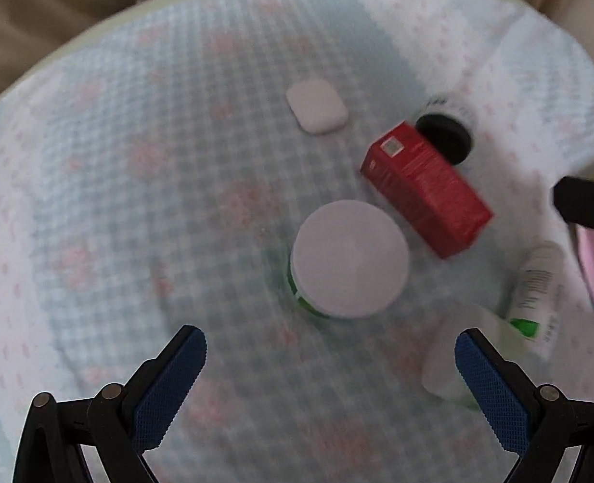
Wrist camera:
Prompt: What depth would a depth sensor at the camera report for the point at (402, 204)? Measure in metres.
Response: 0.223 m

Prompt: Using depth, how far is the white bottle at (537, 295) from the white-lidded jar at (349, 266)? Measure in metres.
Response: 0.162 m

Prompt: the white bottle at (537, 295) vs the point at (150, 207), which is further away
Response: the point at (150, 207)

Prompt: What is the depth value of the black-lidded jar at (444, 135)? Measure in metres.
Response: 0.213 m

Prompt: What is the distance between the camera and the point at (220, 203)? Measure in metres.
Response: 0.236 m

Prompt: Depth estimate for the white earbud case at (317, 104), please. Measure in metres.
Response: 0.262 m

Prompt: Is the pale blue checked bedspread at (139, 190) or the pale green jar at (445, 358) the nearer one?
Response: the pale green jar

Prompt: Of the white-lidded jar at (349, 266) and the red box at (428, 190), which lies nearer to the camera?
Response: the white-lidded jar

